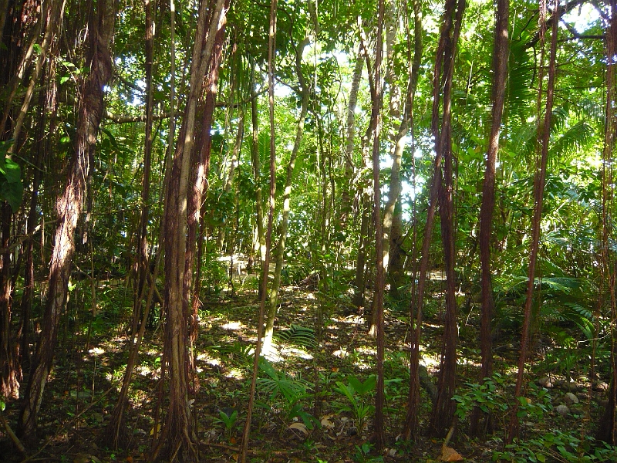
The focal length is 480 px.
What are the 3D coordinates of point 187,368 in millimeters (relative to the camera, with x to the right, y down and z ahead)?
(-725, 822, 2867)

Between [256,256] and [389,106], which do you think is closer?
[389,106]

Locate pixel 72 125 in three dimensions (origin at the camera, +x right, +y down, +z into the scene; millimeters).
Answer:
(-1835, -823, 3705)

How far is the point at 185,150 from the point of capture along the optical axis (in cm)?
269

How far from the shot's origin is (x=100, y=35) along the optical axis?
3182 millimetres

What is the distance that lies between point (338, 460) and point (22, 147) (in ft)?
9.95

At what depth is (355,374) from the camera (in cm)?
459

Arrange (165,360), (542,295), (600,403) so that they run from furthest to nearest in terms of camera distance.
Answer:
(542,295) → (600,403) → (165,360)

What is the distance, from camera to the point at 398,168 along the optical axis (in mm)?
5961

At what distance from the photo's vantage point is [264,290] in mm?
2504

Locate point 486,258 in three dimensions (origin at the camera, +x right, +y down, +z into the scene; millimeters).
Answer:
(1125, 168, 3021)

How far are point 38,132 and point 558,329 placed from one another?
534 centimetres

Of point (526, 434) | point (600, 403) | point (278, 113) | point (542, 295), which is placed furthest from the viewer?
point (278, 113)

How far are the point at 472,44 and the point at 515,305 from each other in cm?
351

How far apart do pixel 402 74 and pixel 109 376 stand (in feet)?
16.9

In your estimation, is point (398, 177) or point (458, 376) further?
point (398, 177)

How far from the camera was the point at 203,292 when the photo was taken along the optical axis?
719 centimetres

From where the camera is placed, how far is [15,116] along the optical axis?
10.4 feet

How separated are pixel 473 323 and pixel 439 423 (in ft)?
10.8

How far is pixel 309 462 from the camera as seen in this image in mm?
3068

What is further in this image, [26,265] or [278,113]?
[278,113]

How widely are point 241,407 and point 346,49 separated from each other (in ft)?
15.7

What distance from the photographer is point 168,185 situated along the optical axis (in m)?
2.72
